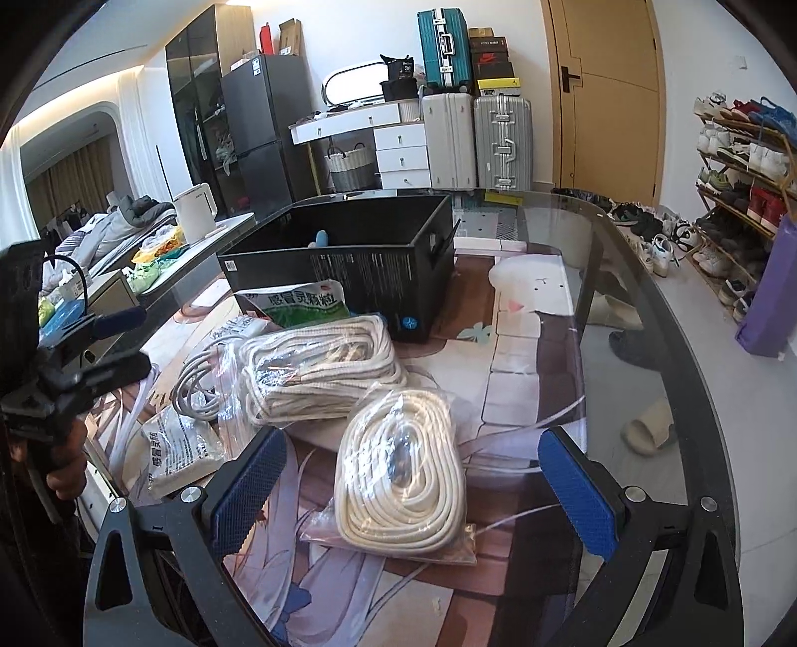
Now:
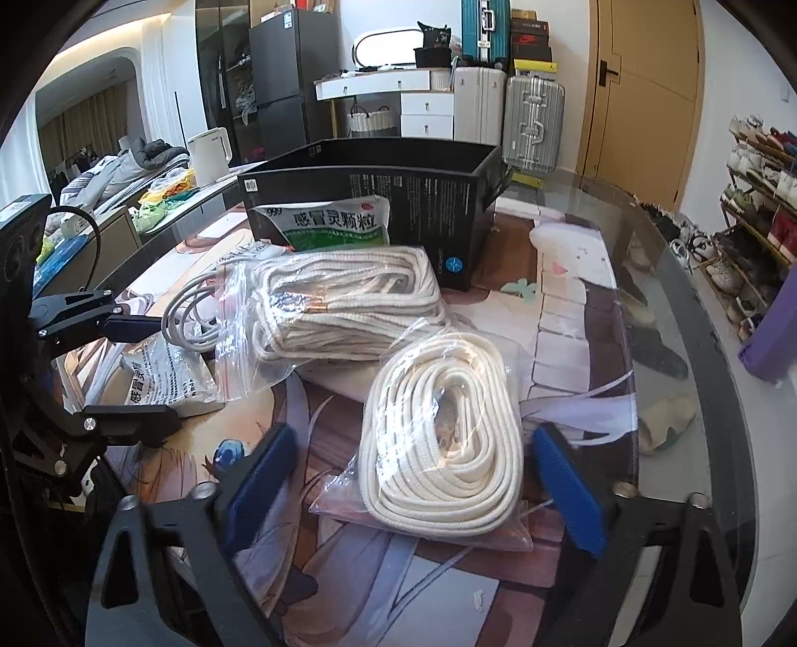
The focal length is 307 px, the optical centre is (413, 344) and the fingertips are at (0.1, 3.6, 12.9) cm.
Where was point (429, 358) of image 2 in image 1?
[383, 414]
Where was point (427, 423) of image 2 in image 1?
[382, 467]
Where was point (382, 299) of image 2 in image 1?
[345, 367]
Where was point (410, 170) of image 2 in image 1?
[358, 247]
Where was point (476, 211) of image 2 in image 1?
[420, 275]
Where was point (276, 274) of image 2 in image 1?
[259, 352]
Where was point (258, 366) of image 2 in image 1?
[252, 430]
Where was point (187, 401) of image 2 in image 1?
[201, 461]
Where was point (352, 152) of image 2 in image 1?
[318, 218]
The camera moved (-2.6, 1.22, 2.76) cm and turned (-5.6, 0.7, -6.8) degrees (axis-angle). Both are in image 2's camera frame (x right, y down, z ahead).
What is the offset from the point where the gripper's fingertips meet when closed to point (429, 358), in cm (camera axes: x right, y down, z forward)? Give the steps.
Same point in image 1: (383, 414)
Lens distortion: small
Without the rotation = (383, 414) rotated by (5.6, -0.7, 6.8) degrees = (374, 379)
Shift in x = 374 − 429 = -55 px
Pixels from centre = 374 − 413 = -39 px
Depth = (focal length × move right − pixels from centre × move ahead) / shift = (307 × (-2.6) − (-39) × 2.76) / (-55) = (-798.2 − (-107.64)) / (-55) = -690.56 / (-55) = 12.6 cm
Right of the camera = (x − centre x) × depth / focal length = (429 − 413) × 12.6 / 307 = 0.7 cm
Down from the camera = (y − centre y) × depth / focal length = (358 − 344) × 12.6 / 307 = 0.6 cm
Offset = (right, down, depth) − fingertips = (0.7, 0.6, 12.6) − (0.1, 3.6, 12.9) = (0.6, -3.0, -0.3) cm
Between the fingers? no
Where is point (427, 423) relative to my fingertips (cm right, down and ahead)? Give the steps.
Same point in image 1: (382, 467)
Lens distortion: small
Without the rotation = (382, 467) rotated by (5.6, -0.7, 6.8) degrees = (367, 429)
Shift in x = 367 − 427 = -60 px
Pixels from centre = 367 − 413 = -46 px
Depth = (focal length × move right − pixels from centre × move ahead) / shift = (307 × (-2.6) − (-46) × 2.76) / (-60) = (-798.2 − (-126.96)) / (-60) = -671.24 / (-60) = 11.2 cm
Right of the camera = (x − centre x) × depth / focal length = (427 − 413) × 11.2 / 307 = 0.5 cm
Down from the camera = (y − centre y) × depth / focal length = (423 − 344) × 11.2 / 307 = 2.9 cm
Offset = (right, down, depth) − fingertips = (0.5, 2.9, 11.2) − (0.1, 3.6, 12.9) = (0.4, -0.7, -1.7) cm
Between the fingers? maybe
